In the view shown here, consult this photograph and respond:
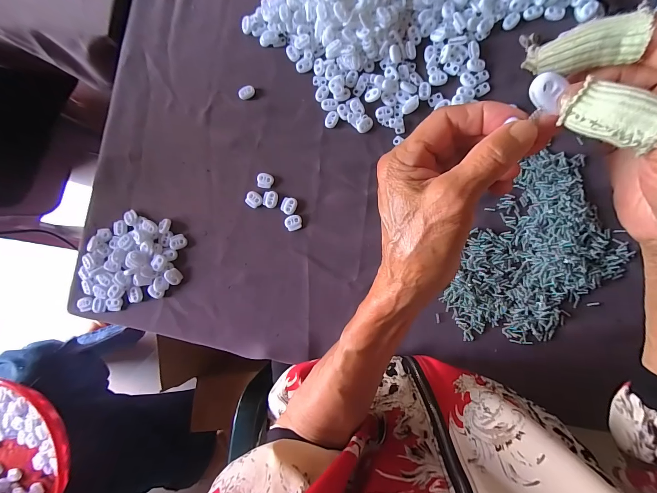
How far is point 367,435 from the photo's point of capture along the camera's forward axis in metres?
0.304

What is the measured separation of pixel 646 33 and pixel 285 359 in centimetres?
39.7

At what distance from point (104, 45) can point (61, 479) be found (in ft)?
2.133

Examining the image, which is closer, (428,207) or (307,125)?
(428,207)

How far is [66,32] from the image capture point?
442mm

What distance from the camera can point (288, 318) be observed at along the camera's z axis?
0.392 m

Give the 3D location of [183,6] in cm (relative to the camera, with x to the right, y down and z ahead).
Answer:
(-20.7, -34.2, 43.4)

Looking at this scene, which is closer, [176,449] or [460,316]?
[460,316]

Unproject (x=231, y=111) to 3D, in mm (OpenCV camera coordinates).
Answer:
(-134, -185, 418)

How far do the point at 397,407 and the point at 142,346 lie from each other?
1.151 metres

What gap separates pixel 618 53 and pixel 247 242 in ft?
1.218

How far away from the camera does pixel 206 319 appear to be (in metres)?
0.407

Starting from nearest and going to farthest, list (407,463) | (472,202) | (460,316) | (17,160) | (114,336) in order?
(472,202), (407,463), (460,316), (17,160), (114,336)

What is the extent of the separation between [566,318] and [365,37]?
0.420 metres

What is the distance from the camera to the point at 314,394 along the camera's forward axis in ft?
0.844

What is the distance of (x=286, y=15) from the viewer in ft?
1.311

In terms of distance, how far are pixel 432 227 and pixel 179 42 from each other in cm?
47.3

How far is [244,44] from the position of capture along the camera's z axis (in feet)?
1.386

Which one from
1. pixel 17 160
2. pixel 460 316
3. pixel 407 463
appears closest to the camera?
pixel 407 463

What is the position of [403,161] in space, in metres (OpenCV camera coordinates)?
(0.043, -0.048, 0.173)

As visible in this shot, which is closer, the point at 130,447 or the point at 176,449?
the point at 130,447

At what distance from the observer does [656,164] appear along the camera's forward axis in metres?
0.131

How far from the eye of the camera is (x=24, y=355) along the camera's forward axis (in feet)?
1.814
